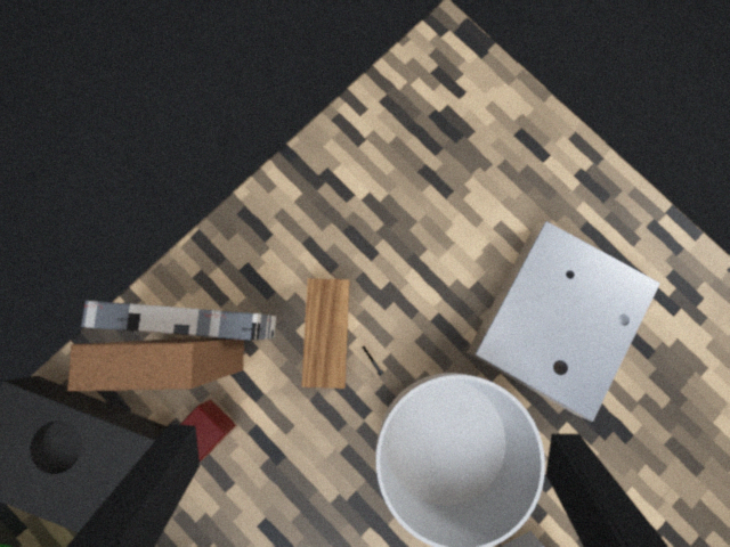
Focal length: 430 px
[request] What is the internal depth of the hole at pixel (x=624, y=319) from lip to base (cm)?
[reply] 0.3 cm.
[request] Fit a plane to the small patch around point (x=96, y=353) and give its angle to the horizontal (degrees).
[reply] 0°.
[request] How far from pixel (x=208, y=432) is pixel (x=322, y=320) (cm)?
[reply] 10.5 cm.
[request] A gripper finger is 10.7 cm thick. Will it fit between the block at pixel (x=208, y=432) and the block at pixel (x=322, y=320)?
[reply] No.
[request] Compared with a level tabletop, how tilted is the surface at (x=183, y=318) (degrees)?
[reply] 0°.
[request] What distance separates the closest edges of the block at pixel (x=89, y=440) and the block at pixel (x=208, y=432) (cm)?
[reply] 0.7 cm.
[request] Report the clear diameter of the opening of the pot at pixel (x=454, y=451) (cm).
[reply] 9.8 cm.
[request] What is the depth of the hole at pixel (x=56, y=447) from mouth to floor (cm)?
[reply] 1.1 cm.
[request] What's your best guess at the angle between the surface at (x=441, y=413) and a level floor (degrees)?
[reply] 0°.
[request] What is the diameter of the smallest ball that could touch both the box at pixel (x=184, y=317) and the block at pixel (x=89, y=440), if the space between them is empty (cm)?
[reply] 5.6 cm.
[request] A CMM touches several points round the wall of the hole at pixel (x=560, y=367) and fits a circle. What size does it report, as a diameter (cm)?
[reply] 1.0 cm.
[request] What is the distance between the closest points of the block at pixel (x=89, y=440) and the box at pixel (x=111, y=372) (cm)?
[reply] 3.3 cm.
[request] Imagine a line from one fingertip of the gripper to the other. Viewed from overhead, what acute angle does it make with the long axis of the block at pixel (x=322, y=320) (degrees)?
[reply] 89°.
